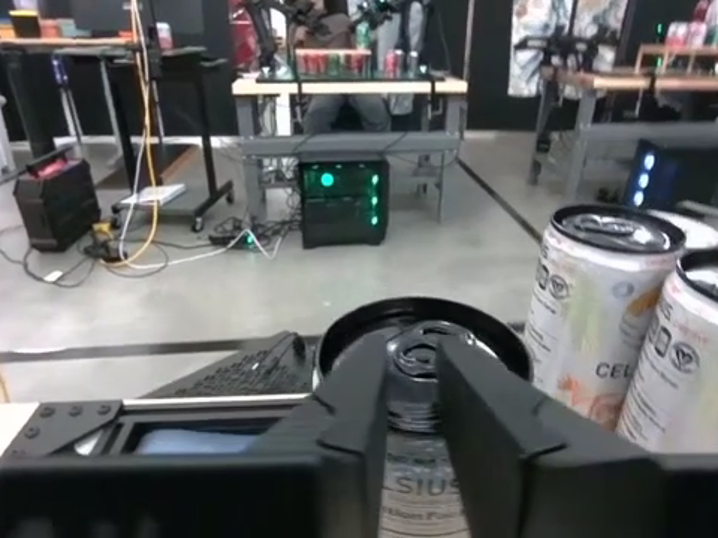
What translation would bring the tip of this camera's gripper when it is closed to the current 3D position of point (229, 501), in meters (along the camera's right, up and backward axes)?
(-0.022, 0.003, 0.074)

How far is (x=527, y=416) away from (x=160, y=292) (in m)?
1.993

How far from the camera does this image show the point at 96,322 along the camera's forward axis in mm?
1727

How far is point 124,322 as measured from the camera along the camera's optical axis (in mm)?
1722

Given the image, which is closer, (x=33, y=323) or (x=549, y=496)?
(x=549, y=496)

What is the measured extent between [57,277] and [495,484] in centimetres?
232.1

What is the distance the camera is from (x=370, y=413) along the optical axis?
6.9cm

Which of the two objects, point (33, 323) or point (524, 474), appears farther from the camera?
point (33, 323)

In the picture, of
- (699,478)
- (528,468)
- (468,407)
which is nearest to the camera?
(699,478)

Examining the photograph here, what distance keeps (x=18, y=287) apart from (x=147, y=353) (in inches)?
31.89

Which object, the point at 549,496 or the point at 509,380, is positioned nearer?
the point at 549,496

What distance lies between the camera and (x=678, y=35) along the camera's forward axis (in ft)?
7.440

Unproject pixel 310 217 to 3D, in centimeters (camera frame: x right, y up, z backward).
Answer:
(-21.8, 23.2, -219.6)

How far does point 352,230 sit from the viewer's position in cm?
224.1

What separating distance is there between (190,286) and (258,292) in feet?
0.924

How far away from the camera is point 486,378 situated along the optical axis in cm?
8.1

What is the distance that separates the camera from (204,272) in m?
2.010

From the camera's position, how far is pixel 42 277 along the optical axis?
2018mm

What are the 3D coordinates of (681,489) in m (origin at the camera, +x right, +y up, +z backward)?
(0.024, -0.016, -0.034)

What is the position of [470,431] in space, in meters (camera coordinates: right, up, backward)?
(0.018, -0.026, -0.077)

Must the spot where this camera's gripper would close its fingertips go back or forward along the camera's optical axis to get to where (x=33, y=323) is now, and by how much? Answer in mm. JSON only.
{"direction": "forward", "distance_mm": 1621}

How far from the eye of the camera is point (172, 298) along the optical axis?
1848 mm

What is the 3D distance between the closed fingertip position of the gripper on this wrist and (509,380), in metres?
0.032

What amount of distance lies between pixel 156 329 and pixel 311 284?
580 mm

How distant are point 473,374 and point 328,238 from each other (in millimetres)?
2178

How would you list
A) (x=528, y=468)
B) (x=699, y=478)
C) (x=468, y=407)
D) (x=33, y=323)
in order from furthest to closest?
(x=33, y=323) > (x=468, y=407) > (x=528, y=468) > (x=699, y=478)
